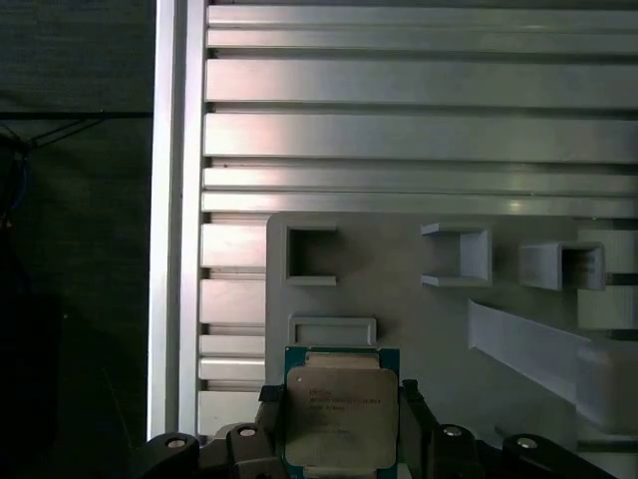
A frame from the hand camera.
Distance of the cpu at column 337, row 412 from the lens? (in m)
Around 0.150 m.
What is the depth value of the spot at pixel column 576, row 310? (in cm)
27.6 cm or so.
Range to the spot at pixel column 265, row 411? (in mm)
Depth: 131 mm.
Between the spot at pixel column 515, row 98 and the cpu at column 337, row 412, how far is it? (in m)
The distance is about 0.255 m.
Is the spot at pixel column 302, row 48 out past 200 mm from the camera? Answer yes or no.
Yes
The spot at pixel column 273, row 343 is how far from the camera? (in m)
Roughly 0.274 m from the viewpoint.
